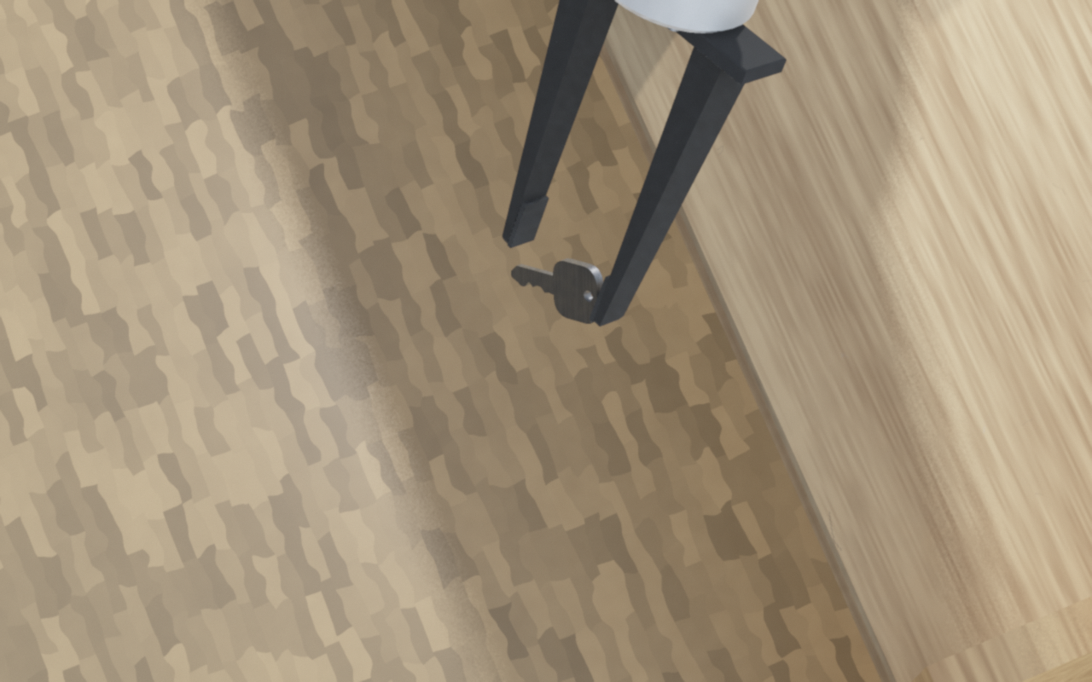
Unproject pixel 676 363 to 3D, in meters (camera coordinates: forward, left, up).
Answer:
(2.044, -0.093, -0.016)

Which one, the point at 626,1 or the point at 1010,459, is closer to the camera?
the point at 626,1

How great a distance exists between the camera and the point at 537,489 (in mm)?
2023

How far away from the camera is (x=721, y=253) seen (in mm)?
1335

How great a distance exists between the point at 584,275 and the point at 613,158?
3.549 ft

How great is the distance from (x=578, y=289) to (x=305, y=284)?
1066 millimetres

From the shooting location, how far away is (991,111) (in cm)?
135.1

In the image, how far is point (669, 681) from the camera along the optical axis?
1990 mm

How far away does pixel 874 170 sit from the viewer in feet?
4.41

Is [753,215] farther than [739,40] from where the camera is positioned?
Yes

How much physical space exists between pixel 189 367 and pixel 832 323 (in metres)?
0.82

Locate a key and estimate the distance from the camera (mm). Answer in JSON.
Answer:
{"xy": [566, 286], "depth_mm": 1014}

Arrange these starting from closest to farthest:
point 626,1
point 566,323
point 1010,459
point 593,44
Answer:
point 626,1
point 593,44
point 1010,459
point 566,323

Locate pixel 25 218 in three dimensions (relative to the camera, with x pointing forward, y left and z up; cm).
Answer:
(207.3, 37.8, 8.9)

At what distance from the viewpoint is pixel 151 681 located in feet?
6.54

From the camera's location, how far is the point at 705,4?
914mm

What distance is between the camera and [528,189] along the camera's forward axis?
3.312 feet

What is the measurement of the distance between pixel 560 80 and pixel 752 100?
386mm
